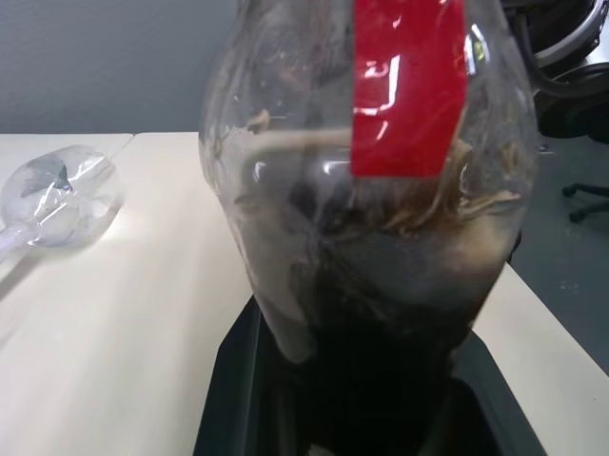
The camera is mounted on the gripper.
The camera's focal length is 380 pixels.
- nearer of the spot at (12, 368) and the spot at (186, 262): The spot at (12, 368)
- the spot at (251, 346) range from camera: 6.4 cm
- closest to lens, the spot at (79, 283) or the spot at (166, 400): The spot at (166, 400)
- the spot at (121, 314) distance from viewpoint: 23.1 cm
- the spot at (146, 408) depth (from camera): 18.4 cm
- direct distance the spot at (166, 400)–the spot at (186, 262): 10.7 cm
